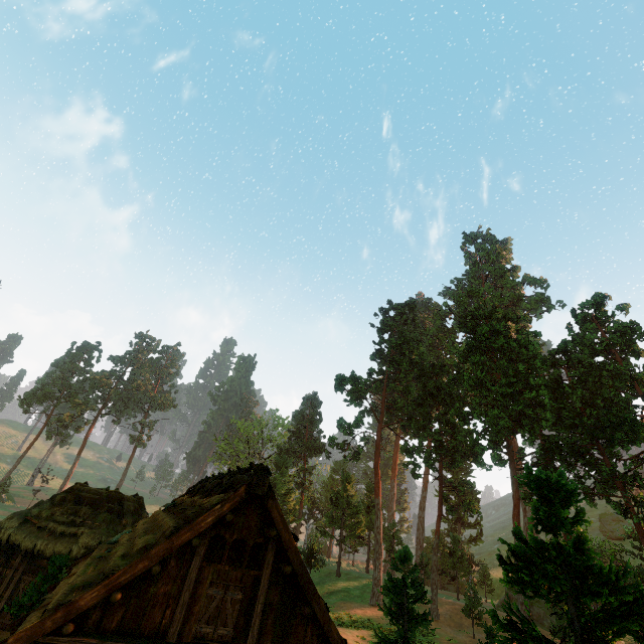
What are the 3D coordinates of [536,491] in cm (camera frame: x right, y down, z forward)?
(733, 579, 1099)

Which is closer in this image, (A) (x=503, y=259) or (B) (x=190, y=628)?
(B) (x=190, y=628)

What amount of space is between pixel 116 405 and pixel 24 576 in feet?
188

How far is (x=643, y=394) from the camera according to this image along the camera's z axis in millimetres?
28781

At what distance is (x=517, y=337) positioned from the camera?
3192cm

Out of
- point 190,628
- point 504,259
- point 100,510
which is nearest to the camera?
point 190,628

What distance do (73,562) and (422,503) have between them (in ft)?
156

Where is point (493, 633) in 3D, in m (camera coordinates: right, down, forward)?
(9.12, 16.55, 17.11)

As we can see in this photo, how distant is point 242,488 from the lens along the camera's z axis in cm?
974

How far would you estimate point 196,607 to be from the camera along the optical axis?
8.55 meters

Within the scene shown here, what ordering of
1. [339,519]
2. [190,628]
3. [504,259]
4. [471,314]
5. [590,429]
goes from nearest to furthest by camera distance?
1. [190,628]
2. [590,429]
3. [471,314]
4. [339,519]
5. [504,259]

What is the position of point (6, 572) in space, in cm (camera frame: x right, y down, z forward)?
(-1650, 1308, 1684)

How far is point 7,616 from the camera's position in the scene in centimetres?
1591

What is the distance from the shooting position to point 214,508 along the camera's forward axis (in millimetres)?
9195

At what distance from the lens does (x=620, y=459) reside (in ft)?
89.1

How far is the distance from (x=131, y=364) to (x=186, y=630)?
76635 millimetres

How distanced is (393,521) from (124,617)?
1674 inches

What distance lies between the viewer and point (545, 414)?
2600 cm

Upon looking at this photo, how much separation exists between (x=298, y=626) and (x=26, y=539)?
16947 millimetres

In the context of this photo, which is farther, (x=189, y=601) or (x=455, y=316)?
(x=455, y=316)

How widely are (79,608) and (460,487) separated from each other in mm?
33823

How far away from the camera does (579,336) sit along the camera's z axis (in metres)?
34.9

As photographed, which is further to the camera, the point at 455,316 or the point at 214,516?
the point at 455,316
